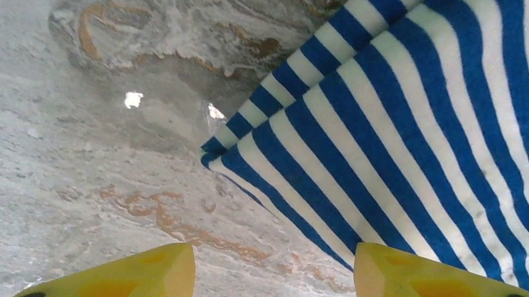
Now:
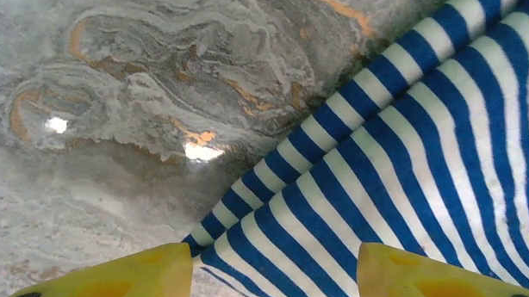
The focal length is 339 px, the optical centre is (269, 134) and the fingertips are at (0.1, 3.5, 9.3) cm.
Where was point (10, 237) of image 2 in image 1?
[95, 161]
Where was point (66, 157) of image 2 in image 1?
[135, 76]
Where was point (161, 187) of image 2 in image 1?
[227, 105]
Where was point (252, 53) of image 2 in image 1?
out of view
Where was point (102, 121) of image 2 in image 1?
[164, 34]
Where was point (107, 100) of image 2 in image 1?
[166, 9]
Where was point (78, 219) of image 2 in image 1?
[152, 142]
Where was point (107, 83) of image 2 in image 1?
out of view
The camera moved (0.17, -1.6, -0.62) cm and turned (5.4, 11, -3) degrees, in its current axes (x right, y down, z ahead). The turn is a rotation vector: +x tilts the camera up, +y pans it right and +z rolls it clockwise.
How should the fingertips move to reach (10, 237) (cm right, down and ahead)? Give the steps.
Match in image 1: (95, 161)
Lens distortion: small
With the camera's turn undone = (95, 161) rotated by (-5.4, -11, 3) degrees = (-3, 187)
Shift in y = 187 - 237 = -50 px
Pixels from centre = 187 - 134 = 53 px
Depth = (focal length * move down - pixels from centre * move ahead) / shift = (339 * (-1.6) - 53 * (-0.62)) / (-50) = (-542.4 - (-32.86)) / (-50) = -509.54 / (-50) = 10.2 cm
Right of the camera = (x - centre x) * depth / focal length = (10 - 269) * 10.2 / 339 = -7.8 cm
Down from the camera = (y - centre y) * depth / focal length = (237 - 134) * 10.2 / 339 = 3.1 cm
From the fingertips = (right, down, depth) - fingertips = (-7.8, 3.1, 10.2) - (0.1, 3.5, 9.3) = (-7.9, -0.4, 0.9) cm
If I closed now, would that point be between the fingertips? no
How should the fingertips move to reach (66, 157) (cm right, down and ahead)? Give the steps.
Match in image 1: (135, 76)
Lens distortion: small
With the camera's turn undone = (135, 76) rotated by (-5.4, -11, 3) degrees = (58, 95)
Shift in y = 95 - 157 = -62 px
Pixels from centre = 95 - 134 = -39 px
Depth = (focal length * move down - pixels from centre * move ahead) / shift = (339 * (-1.6) - (-39) * (-0.62)) / (-62) = (-542.4 - 24.18) / (-62) = -566.58 / (-62) = 9.1 cm
Right of the camera = (x - centre x) * depth / focal length = (66 - 269) * 9.1 / 339 = -5.4 cm
Down from the camera = (y - centre y) * depth / focal length = (157 - 134) * 9.1 / 339 = 0.6 cm
From the fingertips = (right, down, depth) - fingertips = (-5.4, 0.6, 9.1) - (0.1, 3.5, 9.3) = (-5.5, -2.9, -0.2) cm
If I closed now, would that point be between the fingertips? no
